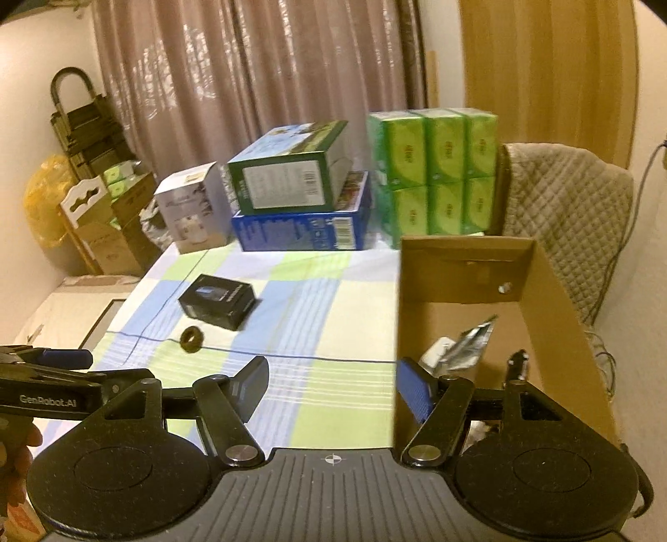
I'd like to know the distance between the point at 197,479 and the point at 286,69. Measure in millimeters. Just about 1629 millimeters.
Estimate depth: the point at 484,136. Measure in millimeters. Maybe 496 millimeters.
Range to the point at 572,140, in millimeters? About 521 millimeters from the camera.
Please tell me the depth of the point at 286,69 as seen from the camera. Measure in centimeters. Depth: 123.1 centimeters.
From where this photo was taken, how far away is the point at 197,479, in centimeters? Around 4.6 centimeters.
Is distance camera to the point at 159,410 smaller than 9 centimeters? yes
